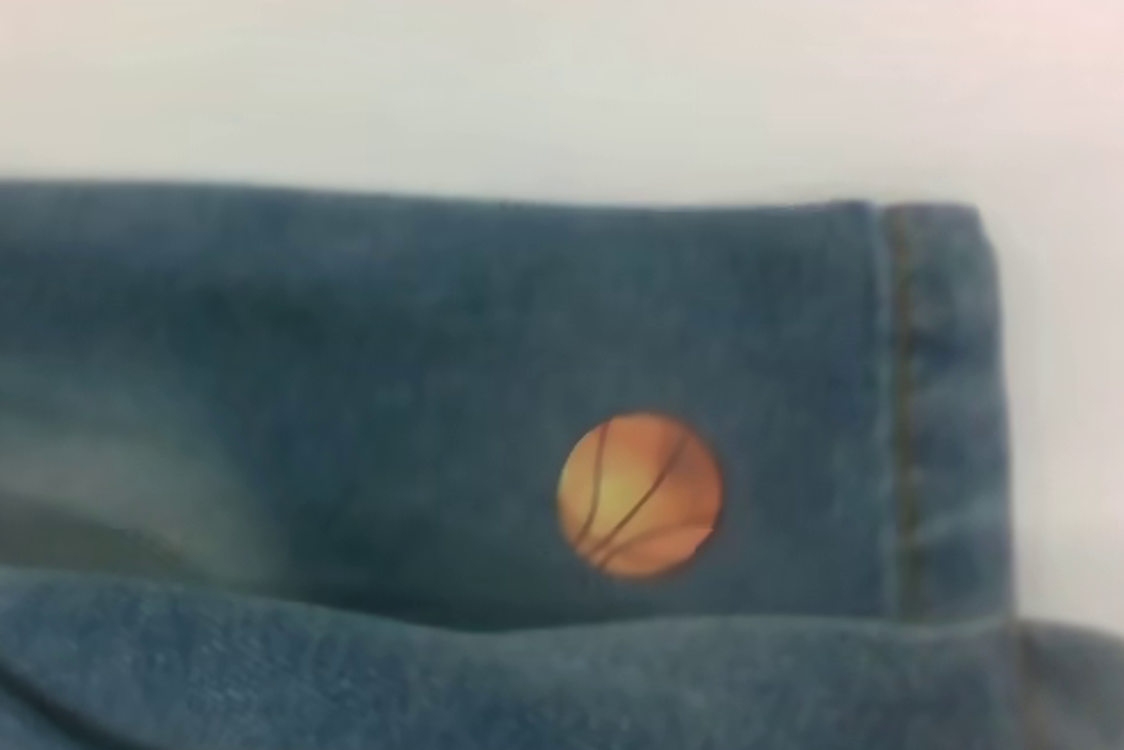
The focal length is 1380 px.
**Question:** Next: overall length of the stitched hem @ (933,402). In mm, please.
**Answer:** 74 mm.

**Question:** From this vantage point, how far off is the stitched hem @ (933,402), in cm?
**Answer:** 24.5 cm.

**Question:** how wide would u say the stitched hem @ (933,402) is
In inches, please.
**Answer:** 0.7 in.

